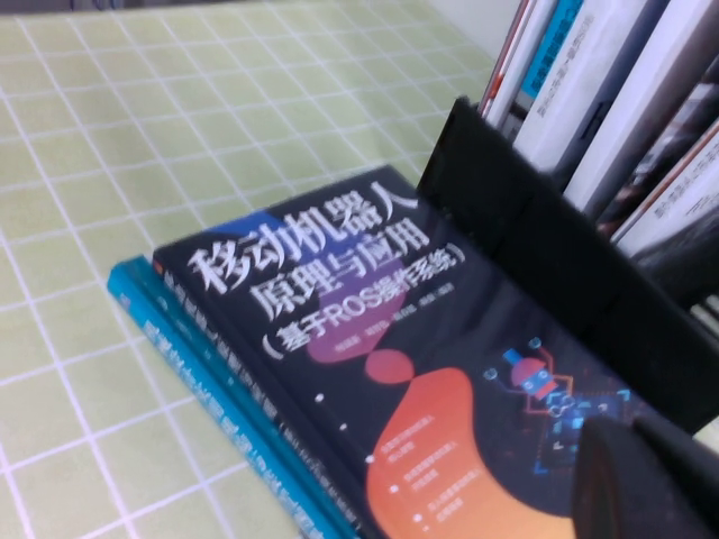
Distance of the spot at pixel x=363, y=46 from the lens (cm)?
70.1 cm

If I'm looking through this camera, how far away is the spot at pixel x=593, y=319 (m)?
0.411 m

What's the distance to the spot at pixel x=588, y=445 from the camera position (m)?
0.108 m

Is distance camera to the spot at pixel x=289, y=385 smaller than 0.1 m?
no

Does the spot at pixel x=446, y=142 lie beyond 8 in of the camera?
yes

